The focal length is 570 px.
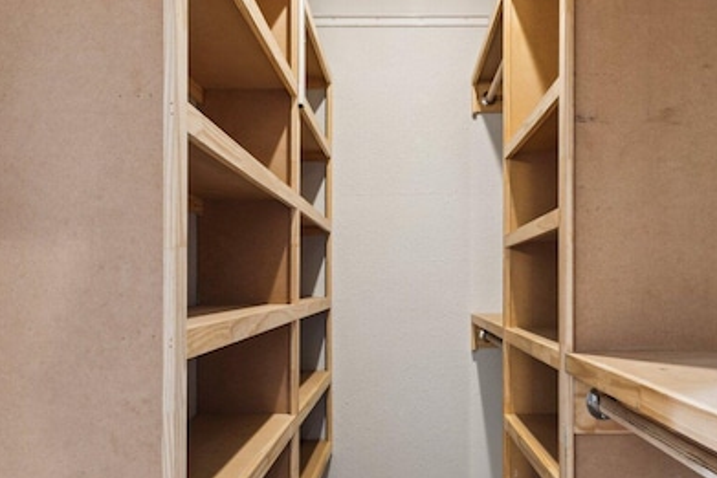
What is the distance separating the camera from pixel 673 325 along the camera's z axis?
3.23 ft

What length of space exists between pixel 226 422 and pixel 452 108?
1.44 metres

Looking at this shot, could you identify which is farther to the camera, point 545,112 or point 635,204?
point 545,112

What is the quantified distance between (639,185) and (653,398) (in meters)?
0.49

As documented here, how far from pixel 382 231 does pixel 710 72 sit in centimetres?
138

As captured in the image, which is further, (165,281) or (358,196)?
(358,196)

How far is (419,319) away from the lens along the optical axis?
87.1 inches

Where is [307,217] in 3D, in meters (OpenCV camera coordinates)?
(-0.16, -0.07, 1.87)

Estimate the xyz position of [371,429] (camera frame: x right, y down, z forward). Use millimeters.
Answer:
(54, 750, 2194)

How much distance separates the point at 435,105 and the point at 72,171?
5.52ft

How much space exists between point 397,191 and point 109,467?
65.0 inches

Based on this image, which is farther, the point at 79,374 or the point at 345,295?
the point at 345,295

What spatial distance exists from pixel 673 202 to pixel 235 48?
1007 mm

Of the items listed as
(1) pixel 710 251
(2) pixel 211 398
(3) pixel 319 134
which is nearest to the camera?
(1) pixel 710 251

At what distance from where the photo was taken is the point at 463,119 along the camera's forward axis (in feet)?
7.45

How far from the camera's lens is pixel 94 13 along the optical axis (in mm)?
816

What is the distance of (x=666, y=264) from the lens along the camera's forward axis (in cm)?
99

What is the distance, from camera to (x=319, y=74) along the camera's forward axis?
2.26 metres

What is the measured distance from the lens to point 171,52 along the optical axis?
0.80 meters

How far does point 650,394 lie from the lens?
0.65 m

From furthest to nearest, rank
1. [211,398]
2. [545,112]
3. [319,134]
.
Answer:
1. [319,134]
2. [211,398]
3. [545,112]

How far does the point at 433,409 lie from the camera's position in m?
2.18

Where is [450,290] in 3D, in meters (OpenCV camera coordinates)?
(0.36, 0.20, 2.22)
